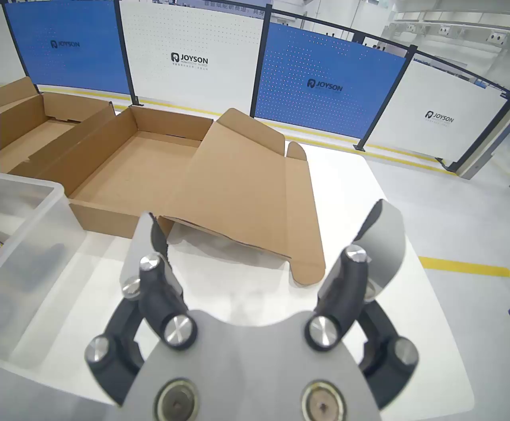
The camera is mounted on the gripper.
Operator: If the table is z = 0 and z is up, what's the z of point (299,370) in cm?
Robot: 21.9 centimeters.
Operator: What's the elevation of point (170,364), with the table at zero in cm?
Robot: 21.3 centimeters.
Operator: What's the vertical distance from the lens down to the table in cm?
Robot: 28.4 centimeters.
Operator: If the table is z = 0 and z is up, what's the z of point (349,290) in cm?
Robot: 21.9 centimeters.
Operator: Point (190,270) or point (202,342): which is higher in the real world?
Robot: Point (202,342).
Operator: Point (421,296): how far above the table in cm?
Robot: 0.0 centimeters.
